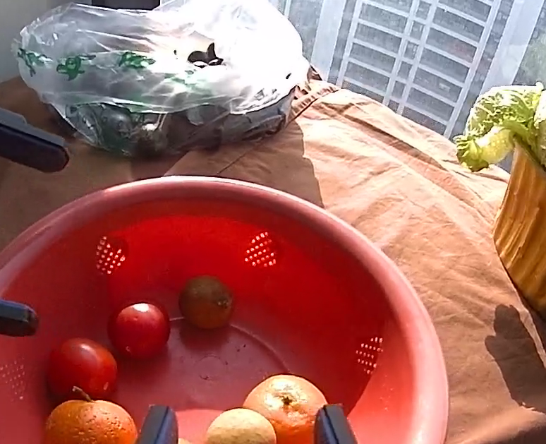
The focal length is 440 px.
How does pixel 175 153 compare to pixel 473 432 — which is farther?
pixel 175 153

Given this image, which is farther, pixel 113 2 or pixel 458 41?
pixel 113 2

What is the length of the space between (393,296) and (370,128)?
296mm

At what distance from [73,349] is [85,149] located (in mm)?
218

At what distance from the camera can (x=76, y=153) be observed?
12.97 inches

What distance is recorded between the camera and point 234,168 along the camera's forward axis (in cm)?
34.0

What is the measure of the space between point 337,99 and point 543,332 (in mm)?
327

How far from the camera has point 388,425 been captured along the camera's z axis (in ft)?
0.490

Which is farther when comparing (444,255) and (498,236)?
(498,236)

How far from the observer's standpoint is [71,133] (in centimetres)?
34.8

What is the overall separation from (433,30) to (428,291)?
1.317 feet

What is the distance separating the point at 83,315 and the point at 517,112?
297 mm

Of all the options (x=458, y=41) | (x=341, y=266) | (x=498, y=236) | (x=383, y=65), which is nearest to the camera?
(x=341, y=266)

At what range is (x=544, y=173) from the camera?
0.247 meters

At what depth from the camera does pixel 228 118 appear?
0.347m

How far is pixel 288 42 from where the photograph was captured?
34.4 cm

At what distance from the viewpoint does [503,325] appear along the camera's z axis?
0.262 metres

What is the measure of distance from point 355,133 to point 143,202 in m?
0.277

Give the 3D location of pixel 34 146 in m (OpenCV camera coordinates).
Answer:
(-0.095, -0.035, 0.156)

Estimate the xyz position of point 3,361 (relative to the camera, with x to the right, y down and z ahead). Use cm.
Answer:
(-10.8, 5.2, 14.3)

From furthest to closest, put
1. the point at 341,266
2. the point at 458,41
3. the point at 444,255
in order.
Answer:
the point at 458,41
the point at 444,255
the point at 341,266

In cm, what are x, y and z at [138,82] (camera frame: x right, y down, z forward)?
(-9.7, -10.7, 30.0)

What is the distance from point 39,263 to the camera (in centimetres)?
17.5
